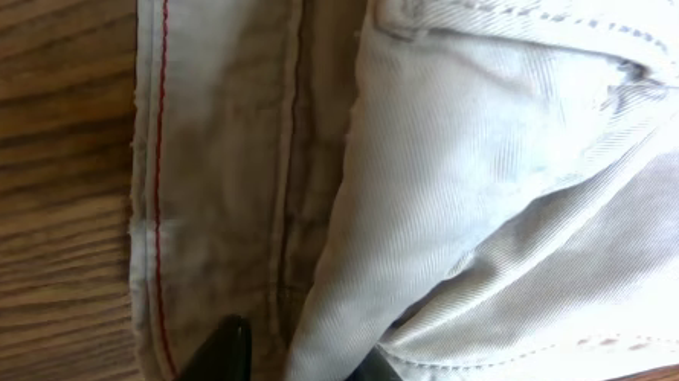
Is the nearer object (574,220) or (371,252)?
(371,252)

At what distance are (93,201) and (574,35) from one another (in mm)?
111

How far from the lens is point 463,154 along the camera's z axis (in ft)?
0.27

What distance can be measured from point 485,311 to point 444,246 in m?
0.04

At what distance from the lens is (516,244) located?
11.3 centimetres

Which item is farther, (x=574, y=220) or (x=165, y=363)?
(x=165, y=363)

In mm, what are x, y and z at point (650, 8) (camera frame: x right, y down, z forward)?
(55, -33, 91)

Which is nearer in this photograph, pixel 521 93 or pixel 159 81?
pixel 521 93

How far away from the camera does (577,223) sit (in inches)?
4.56

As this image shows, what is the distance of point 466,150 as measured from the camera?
0.08 m

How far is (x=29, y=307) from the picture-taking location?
0.12m

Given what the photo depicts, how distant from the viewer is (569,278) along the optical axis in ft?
0.39

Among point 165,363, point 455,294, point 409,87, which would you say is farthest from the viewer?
point 165,363

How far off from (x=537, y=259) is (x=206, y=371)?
0.08 m

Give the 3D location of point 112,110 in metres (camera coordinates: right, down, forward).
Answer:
(-0.055, -0.019, 0.115)

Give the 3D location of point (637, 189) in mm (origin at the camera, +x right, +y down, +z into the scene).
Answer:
(69, 0, 123)

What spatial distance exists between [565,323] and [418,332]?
0.113 ft

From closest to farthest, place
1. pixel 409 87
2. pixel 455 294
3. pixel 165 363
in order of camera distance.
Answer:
pixel 409 87 < pixel 455 294 < pixel 165 363

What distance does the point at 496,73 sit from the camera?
8.2 centimetres

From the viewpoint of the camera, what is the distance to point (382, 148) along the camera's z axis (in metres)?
0.08

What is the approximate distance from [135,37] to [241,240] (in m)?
0.06

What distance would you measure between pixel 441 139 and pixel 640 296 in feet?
0.24

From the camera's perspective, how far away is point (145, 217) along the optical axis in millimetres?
123
